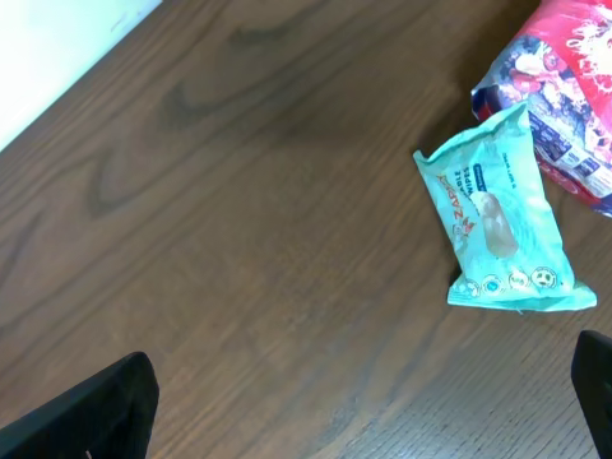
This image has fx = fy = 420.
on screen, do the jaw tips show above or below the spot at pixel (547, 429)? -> Above.
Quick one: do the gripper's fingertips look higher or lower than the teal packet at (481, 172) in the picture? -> Lower.
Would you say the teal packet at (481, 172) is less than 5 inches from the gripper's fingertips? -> No.
